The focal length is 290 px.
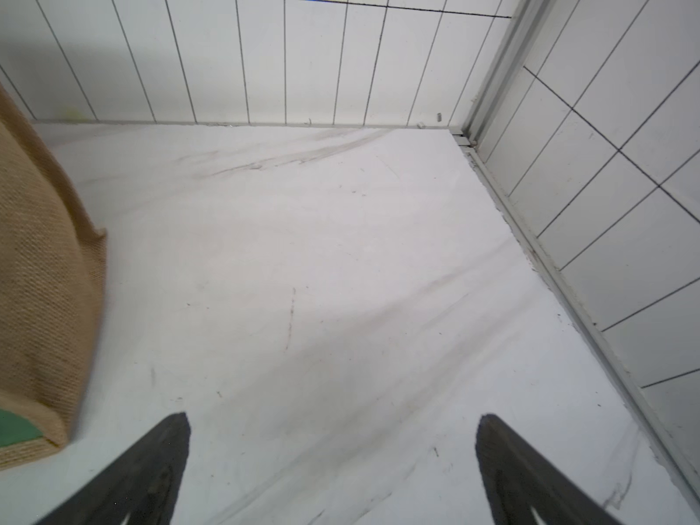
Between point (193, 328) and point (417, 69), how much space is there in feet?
1.393

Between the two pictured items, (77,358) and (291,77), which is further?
(291,77)

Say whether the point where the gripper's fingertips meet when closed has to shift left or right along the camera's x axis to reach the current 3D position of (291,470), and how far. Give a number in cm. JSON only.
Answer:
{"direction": "left", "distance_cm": 3.5}

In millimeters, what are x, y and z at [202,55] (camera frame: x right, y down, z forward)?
(-186, -241, 355)

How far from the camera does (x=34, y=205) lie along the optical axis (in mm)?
182

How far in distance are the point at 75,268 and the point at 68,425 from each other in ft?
0.335

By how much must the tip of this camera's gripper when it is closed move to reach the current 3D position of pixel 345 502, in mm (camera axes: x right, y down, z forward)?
(2, 97, 99)

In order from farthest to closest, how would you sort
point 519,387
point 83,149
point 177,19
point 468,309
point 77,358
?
1. point 83,149
2. point 177,19
3. point 468,309
4. point 519,387
5. point 77,358

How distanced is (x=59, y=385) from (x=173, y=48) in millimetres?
358

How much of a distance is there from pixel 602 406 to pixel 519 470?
10.15 inches

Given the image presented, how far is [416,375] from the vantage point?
0.251 meters

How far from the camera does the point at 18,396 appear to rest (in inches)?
6.01

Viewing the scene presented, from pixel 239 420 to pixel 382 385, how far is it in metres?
0.112

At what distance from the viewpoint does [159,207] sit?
31.5 centimetres

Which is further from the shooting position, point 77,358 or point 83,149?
point 83,149

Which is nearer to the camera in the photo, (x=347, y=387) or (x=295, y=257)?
(x=347, y=387)

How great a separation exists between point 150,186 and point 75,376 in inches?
8.41

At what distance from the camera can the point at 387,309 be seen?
28.3 centimetres

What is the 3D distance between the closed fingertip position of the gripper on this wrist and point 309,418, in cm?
13.9

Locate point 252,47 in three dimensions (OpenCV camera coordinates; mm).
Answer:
(-123, -252, 361)

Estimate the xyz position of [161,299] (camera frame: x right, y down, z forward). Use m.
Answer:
(-0.169, 0.031, 0.253)

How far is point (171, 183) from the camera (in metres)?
0.340

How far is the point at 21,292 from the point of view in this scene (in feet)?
0.542

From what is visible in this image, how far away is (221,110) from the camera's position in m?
0.404

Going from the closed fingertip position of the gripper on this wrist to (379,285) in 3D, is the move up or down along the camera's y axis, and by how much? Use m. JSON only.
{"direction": "up", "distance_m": 0.029}

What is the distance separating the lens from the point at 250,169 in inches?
14.68

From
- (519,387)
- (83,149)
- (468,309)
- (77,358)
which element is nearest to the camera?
(77,358)
